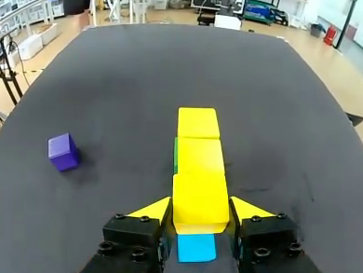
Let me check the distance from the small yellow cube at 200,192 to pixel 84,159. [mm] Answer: 177 mm
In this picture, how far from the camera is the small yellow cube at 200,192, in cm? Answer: 10.9 cm
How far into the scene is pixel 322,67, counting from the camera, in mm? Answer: 2085 mm
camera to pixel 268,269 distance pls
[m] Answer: 0.053 m
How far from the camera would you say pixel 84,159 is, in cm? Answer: 22.5 cm
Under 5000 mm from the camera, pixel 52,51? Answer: yes
